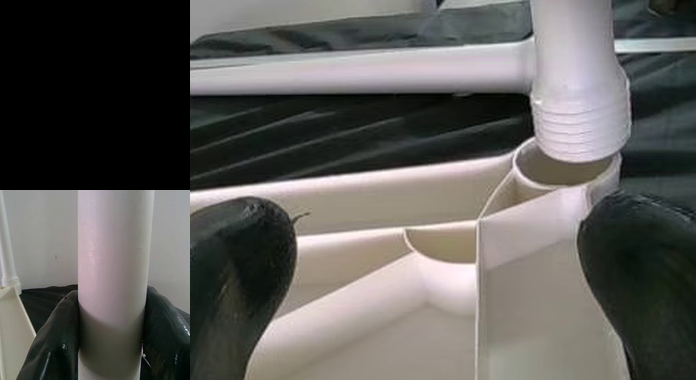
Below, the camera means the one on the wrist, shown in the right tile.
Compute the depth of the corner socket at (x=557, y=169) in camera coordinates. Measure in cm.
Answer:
approximately 33.3cm
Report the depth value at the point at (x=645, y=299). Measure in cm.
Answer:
approximately 8.4cm
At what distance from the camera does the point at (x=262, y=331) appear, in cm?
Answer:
approximately 8.8cm
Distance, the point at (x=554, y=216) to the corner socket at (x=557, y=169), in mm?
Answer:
approximately 40mm
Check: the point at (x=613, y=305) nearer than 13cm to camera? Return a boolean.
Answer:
true
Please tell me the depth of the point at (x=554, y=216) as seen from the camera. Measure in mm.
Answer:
approximately 302mm
